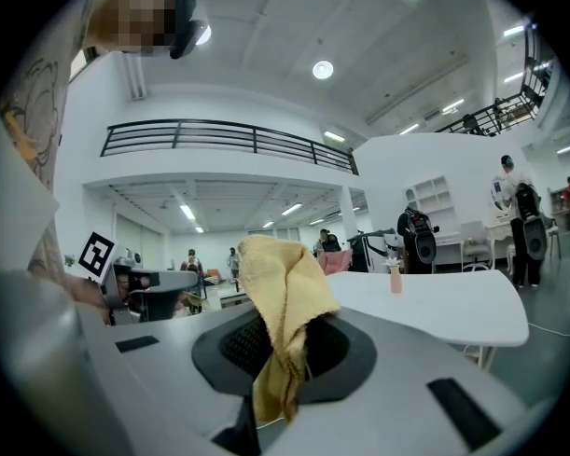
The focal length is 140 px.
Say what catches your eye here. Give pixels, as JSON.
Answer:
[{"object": "yellow cloth", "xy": [283, 308]}]

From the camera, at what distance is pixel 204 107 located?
2.347 metres

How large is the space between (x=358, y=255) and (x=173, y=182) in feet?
12.937

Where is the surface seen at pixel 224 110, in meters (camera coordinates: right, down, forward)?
(-1.418, -2.701, 2.549)

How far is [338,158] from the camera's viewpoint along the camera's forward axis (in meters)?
3.922

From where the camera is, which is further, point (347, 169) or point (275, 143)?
point (347, 169)

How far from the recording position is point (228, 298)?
181.1 centimetres

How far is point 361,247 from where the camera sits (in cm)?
247.5

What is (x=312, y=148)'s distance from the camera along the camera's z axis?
325.7 cm

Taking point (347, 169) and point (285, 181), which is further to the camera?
point (347, 169)

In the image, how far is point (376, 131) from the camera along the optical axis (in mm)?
5471

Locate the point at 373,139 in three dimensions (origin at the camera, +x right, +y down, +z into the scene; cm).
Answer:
(245.4, -247.8, 313.0)

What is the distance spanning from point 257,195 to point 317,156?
6.406ft

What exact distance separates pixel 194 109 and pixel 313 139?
10.371ft

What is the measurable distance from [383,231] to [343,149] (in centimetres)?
535.8

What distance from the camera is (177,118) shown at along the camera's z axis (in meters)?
1.927

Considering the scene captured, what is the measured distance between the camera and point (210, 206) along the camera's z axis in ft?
12.751

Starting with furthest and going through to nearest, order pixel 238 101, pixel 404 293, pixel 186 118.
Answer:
pixel 238 101 → pixel 186 118 → pixel 404 293
